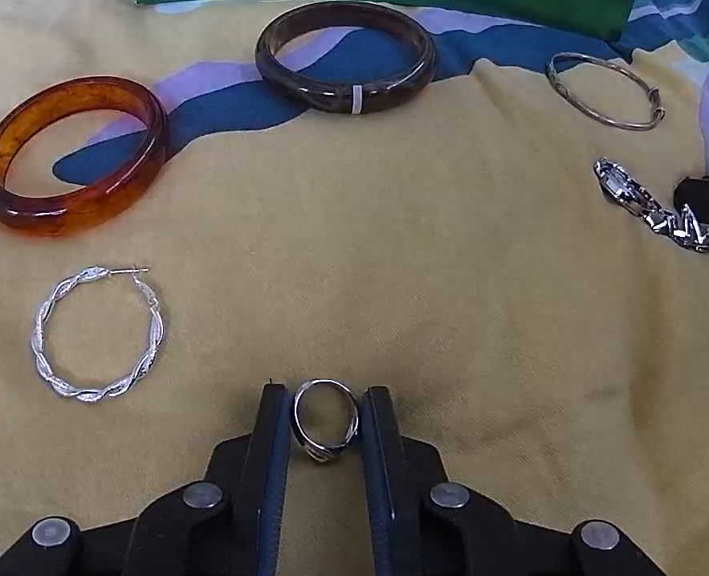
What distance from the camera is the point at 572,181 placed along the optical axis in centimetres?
16.7

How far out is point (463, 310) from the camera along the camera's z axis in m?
0.132

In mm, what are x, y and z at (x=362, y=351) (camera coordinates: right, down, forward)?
(2, 16, 123)

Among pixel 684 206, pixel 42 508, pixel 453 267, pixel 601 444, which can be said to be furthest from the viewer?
pixel 684 206

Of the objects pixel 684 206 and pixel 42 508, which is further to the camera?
pixel 684 206

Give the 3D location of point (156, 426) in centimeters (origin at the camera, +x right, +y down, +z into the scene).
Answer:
(-4.6, 3.3, 10.7)

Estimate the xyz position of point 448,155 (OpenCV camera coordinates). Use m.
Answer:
(0.033, -0.046, 0.166)

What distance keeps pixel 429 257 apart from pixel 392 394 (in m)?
0.044

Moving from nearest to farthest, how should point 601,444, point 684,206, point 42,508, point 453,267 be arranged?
point 42,508
point 601,444
point 453,267
point 684,206

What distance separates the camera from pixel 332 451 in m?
0.107

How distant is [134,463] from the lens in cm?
10.0

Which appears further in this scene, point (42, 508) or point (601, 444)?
point (601, 444)

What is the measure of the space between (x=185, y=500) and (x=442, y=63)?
0.197m

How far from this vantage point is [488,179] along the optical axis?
0.162m

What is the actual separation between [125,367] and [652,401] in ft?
0.469

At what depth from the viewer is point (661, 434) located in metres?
0.114

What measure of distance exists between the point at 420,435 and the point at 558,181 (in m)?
0.108

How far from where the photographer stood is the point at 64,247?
0.133 m

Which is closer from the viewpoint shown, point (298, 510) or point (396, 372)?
point (298, 510)

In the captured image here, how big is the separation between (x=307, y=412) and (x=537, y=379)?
0.059m

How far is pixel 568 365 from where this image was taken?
0.124 metres

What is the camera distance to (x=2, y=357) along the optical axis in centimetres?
10.9

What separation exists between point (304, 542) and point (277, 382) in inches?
1.52
